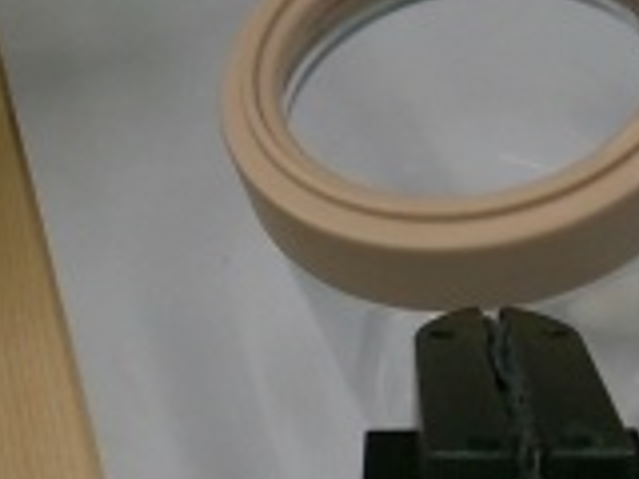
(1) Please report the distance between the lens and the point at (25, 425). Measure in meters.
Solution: Its depth is about 0.236 m.
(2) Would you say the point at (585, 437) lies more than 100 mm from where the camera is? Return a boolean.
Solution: false
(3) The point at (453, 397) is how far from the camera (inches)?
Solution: 3.4 in or so.
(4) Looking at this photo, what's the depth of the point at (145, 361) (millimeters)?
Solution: I'd estimate 230 mm.
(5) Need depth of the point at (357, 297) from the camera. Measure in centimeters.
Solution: About 12.6 cm.
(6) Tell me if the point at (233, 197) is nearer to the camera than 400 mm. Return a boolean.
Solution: true
